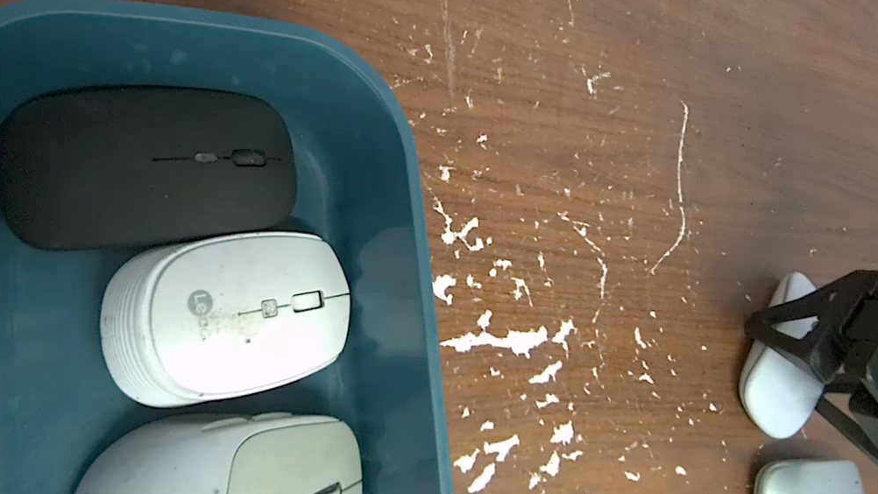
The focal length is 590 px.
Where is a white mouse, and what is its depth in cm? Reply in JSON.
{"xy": [223, 315], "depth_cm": 21.4}
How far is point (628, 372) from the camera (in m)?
0.347
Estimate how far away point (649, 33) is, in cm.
40.4
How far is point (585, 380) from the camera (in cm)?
33.2
